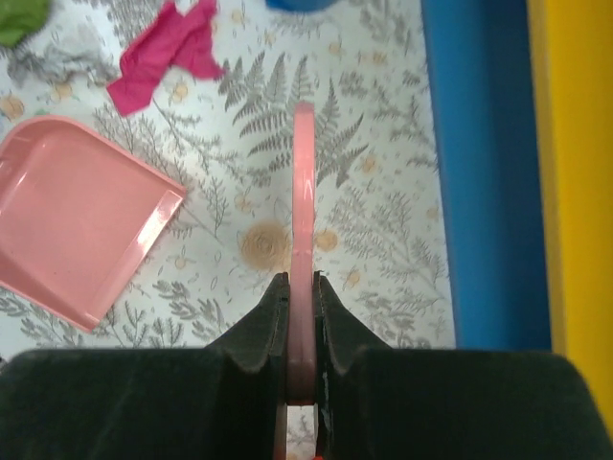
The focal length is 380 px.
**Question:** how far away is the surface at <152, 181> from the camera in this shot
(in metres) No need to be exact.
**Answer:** 0.32 metres

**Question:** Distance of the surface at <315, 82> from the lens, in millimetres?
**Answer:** 337 millimetres

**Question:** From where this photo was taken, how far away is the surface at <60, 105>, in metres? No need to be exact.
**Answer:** 0.31 metres

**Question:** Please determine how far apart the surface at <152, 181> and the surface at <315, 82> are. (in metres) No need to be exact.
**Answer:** 0.17 metres

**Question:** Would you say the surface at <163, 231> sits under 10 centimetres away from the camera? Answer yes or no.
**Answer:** no

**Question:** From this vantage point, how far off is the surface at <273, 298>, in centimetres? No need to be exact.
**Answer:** 11 centimetres

